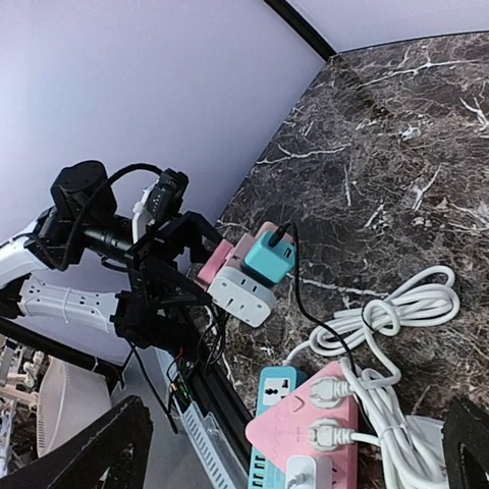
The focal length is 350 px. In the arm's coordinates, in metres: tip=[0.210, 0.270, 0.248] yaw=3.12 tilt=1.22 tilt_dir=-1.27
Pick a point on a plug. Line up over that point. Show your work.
Plug: pixel (328, 392)
Spot straight below the gripper: (484, 435)
Offset right in the image ≈ -0.115 m
Offset up in the image ≈ 0.058 m
Image right, in the arm's axes = (cos(yaw), sin(yaw)) = (cos(3.12), sin(3.12)) = (-1.000, 0.022)
Image up, in the arm's axes = (-sin(yaw), cos(yaw)) = (-0.022, -1.000)
Move = offset right · image right + offset up · image up = -0.115 · (-1.000, 0.022) + 0.058 · (-0.022, -1.000) = (0.114, -0.061) m
Target = tip + move = (0.210, 0.270) + (0.114, -0.061) = (0.324, 0.209) m
Distance to move = √(0.114² + (-0.061)²) = 0.129 m
Already lined up (within 0.02 m)? 0.129 ≥ 0.02, so no
